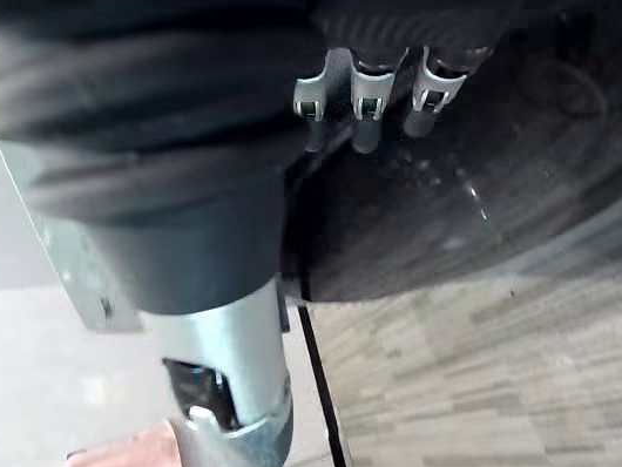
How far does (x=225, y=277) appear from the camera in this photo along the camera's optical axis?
0.067 metres

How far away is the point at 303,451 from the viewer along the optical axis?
134.0cm

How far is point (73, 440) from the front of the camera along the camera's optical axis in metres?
1.125

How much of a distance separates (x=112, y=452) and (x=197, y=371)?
4.504 feet

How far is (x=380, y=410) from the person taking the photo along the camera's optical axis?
1.176 meters

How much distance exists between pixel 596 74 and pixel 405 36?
272 millimetres

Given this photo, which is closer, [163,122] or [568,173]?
[163,122]

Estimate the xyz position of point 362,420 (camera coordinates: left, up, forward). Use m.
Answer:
(-0.185, -0.673, 1.279)

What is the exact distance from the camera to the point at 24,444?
3.543 feet

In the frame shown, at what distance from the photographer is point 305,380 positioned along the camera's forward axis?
1497 mm

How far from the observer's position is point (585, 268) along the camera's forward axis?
24.07 inches

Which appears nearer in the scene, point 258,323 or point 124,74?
point 124,74

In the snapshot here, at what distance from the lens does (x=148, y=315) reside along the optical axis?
7.5cm

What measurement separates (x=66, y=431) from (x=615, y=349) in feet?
4.812

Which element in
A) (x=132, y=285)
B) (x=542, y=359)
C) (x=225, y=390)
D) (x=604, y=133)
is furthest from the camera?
(x=542, y=359)

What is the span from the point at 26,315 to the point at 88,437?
0.484m

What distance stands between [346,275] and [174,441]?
1.158m

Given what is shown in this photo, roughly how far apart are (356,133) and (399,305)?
981 mm

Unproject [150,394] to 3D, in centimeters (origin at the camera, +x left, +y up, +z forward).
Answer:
(56.8, -57.3, 126.4)

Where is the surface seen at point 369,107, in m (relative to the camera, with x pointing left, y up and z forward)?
(-0.023, 0.049, 0.136)

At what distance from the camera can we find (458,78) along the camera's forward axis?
0.350ft

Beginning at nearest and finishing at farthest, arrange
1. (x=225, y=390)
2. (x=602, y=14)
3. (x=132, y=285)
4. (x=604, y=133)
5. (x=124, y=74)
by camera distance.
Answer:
(x=124, y=74) → (x=132, y=285) → (x=225, y=390) → (x=602, y=14) → (x=604, y=133)

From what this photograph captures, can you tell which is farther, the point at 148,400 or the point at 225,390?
the point at 148,400
